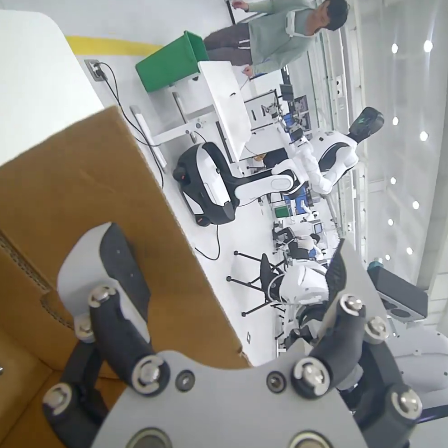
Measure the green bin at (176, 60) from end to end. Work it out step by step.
Real size ~ 55.0 cm
Edges: (143, 84), (203, 43)
Size in pixels = sqrt((203 - 143)**2 + (84 - 43)**2) = 73 px
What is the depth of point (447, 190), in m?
4.590
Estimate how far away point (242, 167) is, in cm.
364.8
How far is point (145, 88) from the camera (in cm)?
166.1
